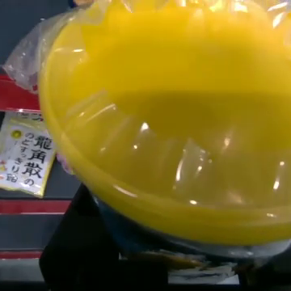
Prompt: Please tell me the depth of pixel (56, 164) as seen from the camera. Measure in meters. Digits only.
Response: 0.680

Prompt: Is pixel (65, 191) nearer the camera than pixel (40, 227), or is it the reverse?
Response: pixel (65, 191)

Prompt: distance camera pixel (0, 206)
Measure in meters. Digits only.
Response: 0.627

